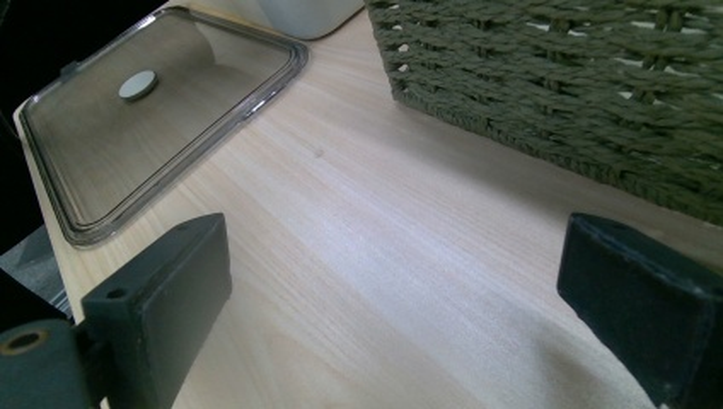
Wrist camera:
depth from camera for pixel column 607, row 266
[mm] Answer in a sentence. In camera coordinates, pixel column 607, row 266 has a depth of 77 millimetres.
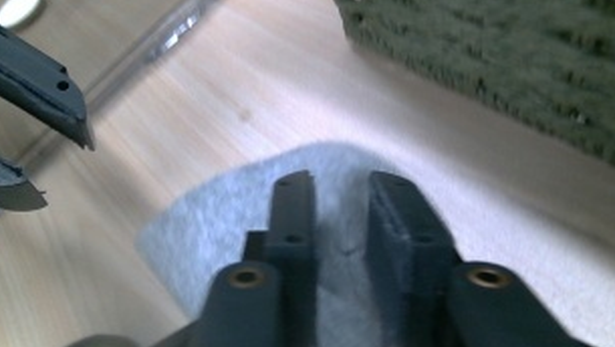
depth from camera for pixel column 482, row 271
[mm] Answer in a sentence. In camera coordinates, pixel column 482, row 271 has a depth of 69 millimetres.
